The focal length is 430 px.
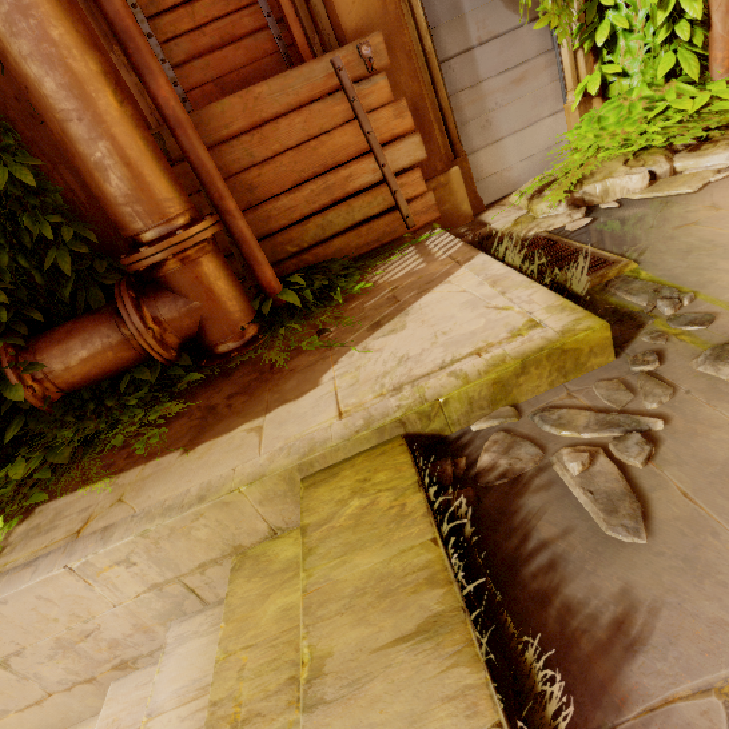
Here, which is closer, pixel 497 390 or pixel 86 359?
pixel 497 390

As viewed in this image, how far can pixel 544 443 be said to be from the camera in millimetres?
1629

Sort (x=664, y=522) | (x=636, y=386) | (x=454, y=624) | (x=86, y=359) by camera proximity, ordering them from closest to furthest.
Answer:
(x=454, y=624)
(x=664, y=522)
(x=636, y=386)
(x=86, y=359)

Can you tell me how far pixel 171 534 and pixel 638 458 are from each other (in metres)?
1.88

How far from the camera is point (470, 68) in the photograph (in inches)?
153

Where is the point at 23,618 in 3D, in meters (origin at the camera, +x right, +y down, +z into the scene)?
(-1.53, 1.14, 2.03)

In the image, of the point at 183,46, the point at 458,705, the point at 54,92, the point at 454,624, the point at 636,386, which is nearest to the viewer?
the point at 458,705

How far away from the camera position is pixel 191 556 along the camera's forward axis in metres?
2.00

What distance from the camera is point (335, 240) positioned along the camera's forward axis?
157 inches

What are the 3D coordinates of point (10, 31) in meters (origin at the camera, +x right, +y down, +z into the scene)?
(-1.90, -1.79, 2.35)

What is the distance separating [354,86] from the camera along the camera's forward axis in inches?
138

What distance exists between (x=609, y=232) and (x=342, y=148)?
227 cm

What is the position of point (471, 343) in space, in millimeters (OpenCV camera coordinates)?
(529, -102, 2056)

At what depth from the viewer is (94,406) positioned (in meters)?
3.17

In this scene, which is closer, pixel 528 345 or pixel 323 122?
pixel 528 345

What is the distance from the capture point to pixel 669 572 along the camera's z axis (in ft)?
3.64

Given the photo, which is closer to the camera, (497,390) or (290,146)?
(497,390)

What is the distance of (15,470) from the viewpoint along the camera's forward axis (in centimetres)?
286

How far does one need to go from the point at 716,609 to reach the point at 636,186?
10.2 feet

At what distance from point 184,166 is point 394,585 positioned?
3519mm

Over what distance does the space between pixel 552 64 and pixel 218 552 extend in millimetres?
4966

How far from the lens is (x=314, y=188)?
376cm

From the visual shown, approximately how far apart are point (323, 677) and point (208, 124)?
3716 millimetres
